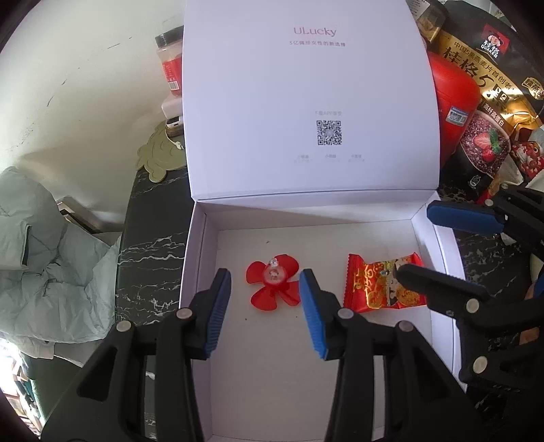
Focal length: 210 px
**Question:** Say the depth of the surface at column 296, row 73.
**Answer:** 12.8 centimeters

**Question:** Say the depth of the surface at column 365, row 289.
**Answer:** 15.2 centimeters

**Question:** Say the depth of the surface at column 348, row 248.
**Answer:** 18.8 centimeters

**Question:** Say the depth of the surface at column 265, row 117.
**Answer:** 14.1 centimeters

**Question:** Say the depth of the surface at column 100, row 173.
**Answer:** 40.9 centimeters

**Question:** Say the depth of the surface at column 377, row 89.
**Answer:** 12.4 centimeters

